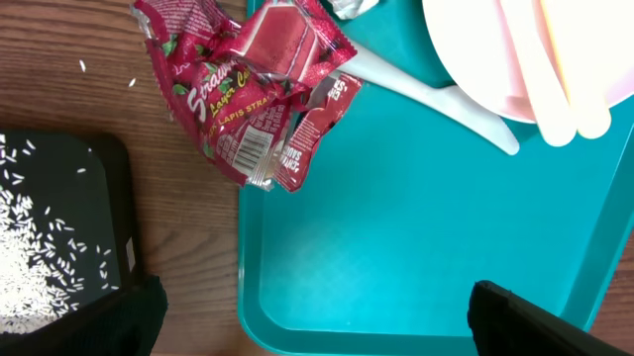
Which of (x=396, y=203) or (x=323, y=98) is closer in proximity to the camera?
(x=323, y=98)

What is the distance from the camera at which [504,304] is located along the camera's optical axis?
7.9cm

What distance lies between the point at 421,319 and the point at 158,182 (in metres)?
0.24

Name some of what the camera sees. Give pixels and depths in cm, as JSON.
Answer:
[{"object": "red wrapper", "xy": [249, 99], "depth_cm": 17.7}]

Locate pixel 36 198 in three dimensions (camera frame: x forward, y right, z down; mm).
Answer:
(228, -202, 14)

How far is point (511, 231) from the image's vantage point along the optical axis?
0.855 ft

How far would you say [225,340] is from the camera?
0.919 ft

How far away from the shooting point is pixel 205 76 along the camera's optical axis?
15.6cm

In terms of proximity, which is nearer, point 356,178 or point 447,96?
point 447,96

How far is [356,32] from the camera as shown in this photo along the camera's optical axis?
208 mm

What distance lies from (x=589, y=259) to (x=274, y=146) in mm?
280

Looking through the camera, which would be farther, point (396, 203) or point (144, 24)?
point (396, 203)

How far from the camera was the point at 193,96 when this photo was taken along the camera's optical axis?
0.514ft

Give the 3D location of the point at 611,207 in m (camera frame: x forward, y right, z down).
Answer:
(0.255, 0.235, 0.023)

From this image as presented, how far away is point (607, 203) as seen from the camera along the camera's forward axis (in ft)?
0.84

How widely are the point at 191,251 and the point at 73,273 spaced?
0.09 meters

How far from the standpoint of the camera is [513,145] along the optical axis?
235 millimetres

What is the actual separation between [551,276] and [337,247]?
190 millimetres
